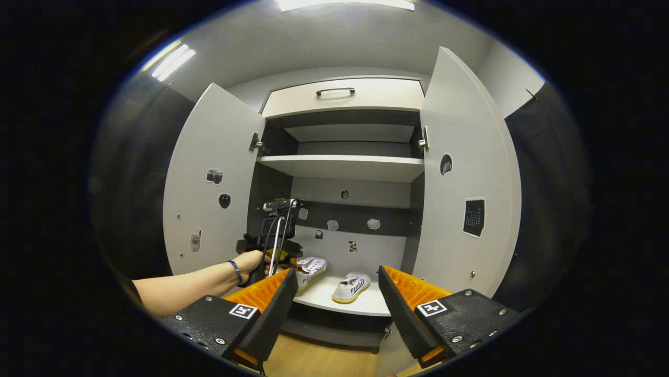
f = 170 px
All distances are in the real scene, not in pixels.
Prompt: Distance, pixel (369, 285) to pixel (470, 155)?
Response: About 592 mm, straight-line.

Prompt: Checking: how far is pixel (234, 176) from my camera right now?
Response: Depth: 395 mm.

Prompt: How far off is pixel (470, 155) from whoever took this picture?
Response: Somewhere near 143 mm.

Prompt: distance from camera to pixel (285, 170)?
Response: It's about 630 mm away.

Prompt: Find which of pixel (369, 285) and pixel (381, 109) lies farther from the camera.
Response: I'd go with pixel (369, 285).

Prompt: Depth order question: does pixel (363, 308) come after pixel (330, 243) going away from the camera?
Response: no

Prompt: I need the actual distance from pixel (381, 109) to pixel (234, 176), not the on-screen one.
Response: Approximately 456 mm.

